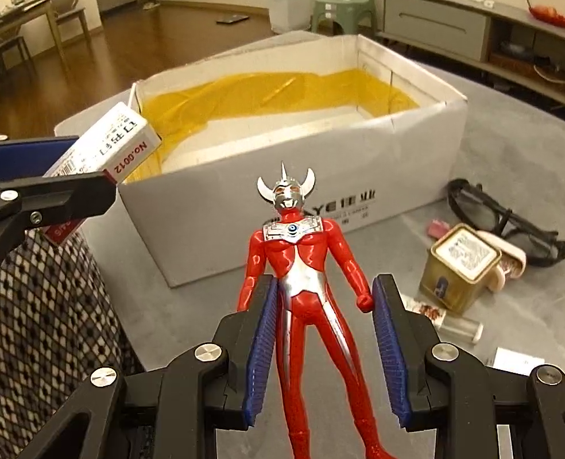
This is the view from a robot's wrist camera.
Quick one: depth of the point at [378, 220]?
35 centimeters

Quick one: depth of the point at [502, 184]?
36 centimeters

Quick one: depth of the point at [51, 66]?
288 centimeters

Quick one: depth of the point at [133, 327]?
29 centimeters

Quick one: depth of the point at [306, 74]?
44 centimeters

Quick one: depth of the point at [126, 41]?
296 centimeters

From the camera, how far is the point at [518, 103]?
50 centimeters

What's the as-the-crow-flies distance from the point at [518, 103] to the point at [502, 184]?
27 centimeters

